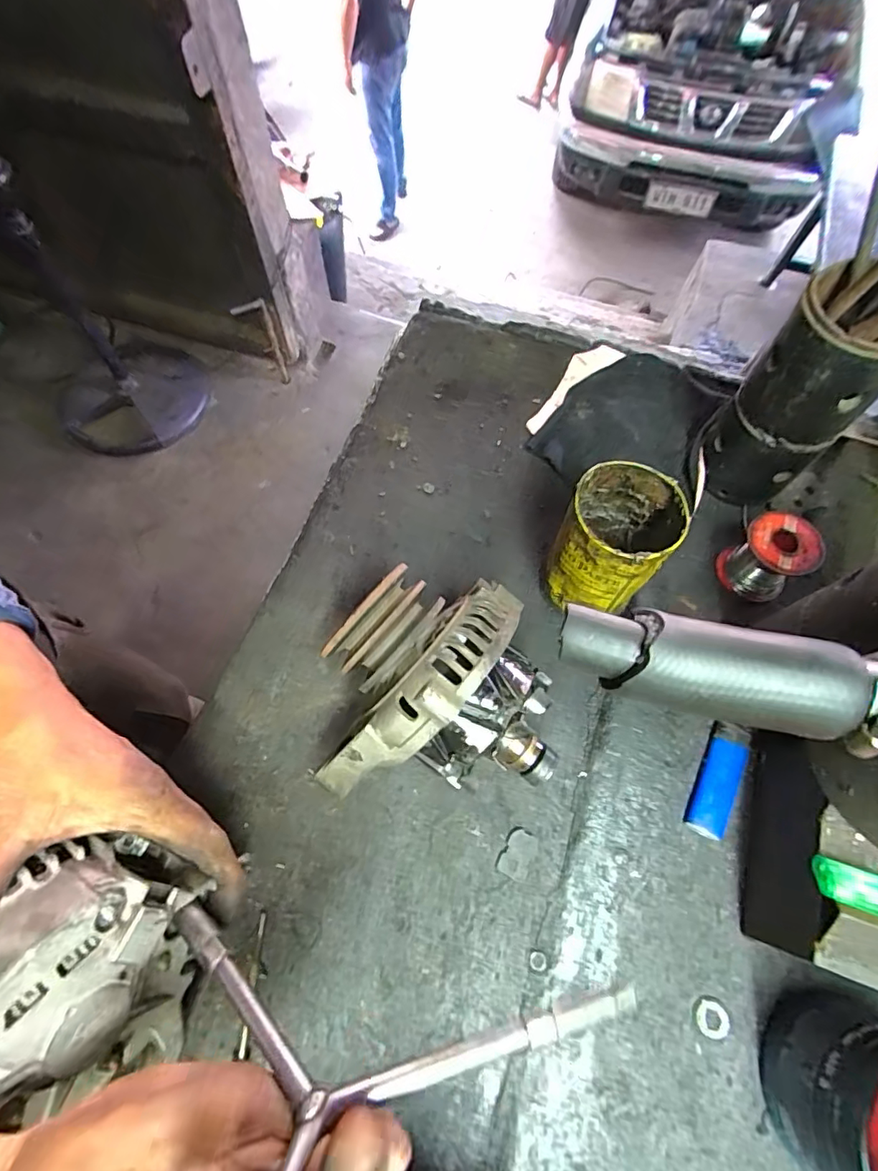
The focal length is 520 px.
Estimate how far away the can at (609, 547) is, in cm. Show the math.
Edge pixels: (649, 466), (592, 608)
Real size: about 11.3 cm
Apparent size = sqrt((649 - 592)^2 + (608 - 466)^2) = 153 px
Distance = focal length * real size / apparent size = 520 * 11.3 / 153 = 38.4 cm
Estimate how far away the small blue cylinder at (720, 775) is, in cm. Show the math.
Edge pixels: (736, 728), (700, 835)
Real size: about 8.0 cm
Apparent size = sqrt((736 - 700)^2 + (835 - 728)^2) = 113 px
Distance = focal length * real size / apparent size = 520 * 8.0 / 113 = 36.8 cm
